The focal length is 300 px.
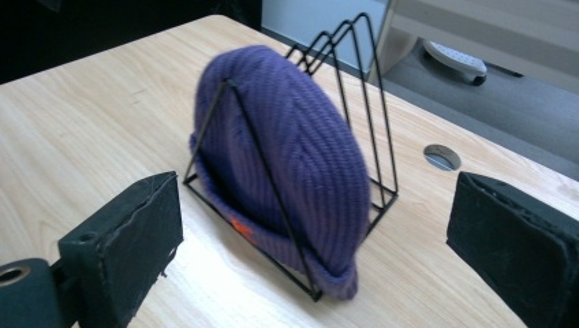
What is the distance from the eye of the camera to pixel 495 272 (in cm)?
7.2

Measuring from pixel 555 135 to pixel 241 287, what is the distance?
5.525 ft

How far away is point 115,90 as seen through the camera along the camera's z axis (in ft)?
1.456

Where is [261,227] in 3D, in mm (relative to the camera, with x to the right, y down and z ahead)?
(-23, 53, 247)

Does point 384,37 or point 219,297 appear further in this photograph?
point 384,37

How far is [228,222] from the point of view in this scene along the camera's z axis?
307 millimetres

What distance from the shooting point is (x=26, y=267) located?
5.3cm

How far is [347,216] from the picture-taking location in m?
0.190

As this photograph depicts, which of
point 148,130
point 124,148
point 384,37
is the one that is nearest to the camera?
point 124,148

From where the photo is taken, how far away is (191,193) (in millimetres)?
330

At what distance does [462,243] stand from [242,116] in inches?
5.89

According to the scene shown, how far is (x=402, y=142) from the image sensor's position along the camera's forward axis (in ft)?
1.347

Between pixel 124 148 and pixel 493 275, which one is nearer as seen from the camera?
pixel 493 275

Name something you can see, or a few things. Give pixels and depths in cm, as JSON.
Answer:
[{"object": "beanie", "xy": [287, 144], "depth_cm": 18.0}]

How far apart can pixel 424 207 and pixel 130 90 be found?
43.9 cm

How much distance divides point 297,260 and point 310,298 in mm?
43

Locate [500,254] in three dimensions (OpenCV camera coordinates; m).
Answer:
(0.051, 0.022, 0.070)

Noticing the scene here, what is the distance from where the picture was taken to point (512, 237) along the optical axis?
67 mm
